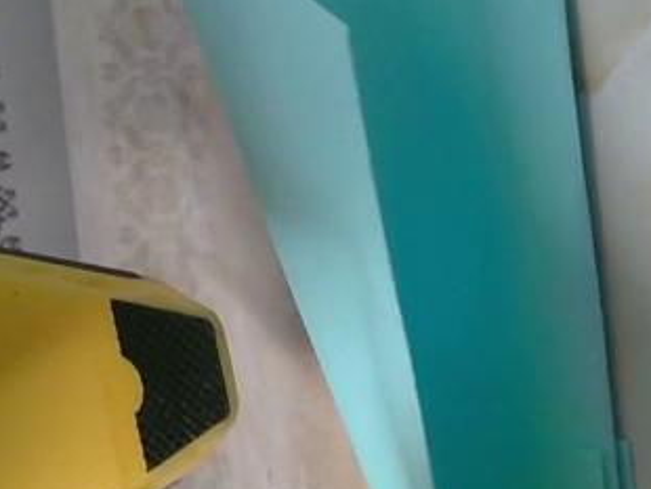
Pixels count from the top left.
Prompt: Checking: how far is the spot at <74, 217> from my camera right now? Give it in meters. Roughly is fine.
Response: Its depth is about 0.63 m.

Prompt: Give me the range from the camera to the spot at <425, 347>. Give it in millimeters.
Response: The camera is 82 mm from the spot at <425, 347>.

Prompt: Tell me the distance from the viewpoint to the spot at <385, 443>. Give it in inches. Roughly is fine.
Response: The spot at <385, 443> sits about 4 in away.

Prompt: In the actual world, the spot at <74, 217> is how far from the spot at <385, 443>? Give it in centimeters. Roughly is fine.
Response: About 56 cm, straight-line.

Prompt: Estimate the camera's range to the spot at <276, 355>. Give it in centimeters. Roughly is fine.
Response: Depth: 18 cm.

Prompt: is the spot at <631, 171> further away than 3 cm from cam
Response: Yep.

